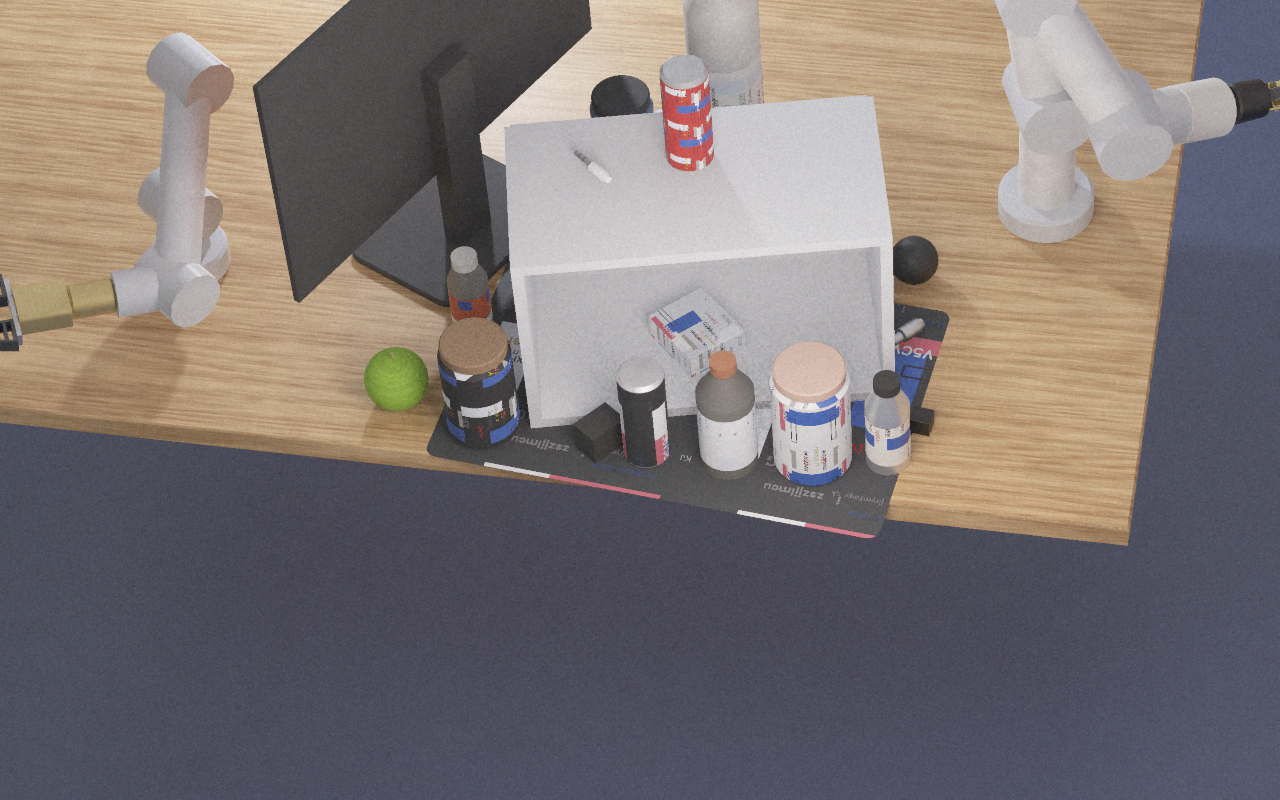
Is the plug at column 594, row 167 less than 8 m out from the lens?

Yep.

I want to know how far the plug at column 594, row 167 is from the bottle at column 887, row 425.

0.43 m.

How far is the bottle at column 887, row 425 from me, looking through this camera?

4.05 m.

How far back from the lens is pixel column 771, row 329?

4.25 m.

